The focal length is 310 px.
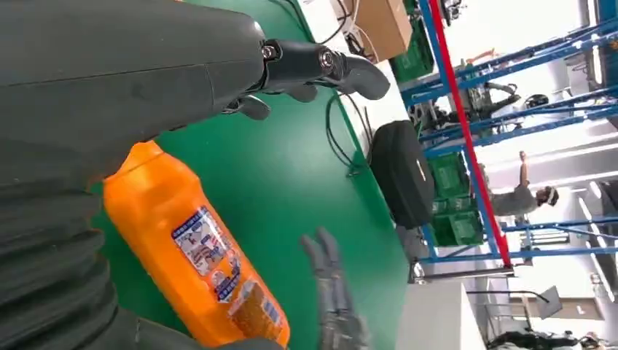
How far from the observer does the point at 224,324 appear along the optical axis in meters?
0.28

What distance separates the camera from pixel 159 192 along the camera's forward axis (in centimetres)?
25.8

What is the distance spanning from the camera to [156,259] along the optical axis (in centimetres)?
25.7

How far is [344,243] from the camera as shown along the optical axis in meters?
0.63

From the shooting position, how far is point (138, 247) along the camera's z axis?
0.26m

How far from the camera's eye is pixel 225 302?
282 mm

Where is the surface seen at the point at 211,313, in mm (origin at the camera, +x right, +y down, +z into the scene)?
(-90, 120, 272)

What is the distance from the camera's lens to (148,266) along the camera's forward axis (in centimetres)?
26.1

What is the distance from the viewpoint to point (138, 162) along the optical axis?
255 mm

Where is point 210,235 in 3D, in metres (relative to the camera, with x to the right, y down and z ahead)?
(-0.095, 0.054, 0.289)

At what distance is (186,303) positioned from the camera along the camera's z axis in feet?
0.87

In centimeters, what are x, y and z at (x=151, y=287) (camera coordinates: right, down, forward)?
(-15.3, 10.5, 29.3)
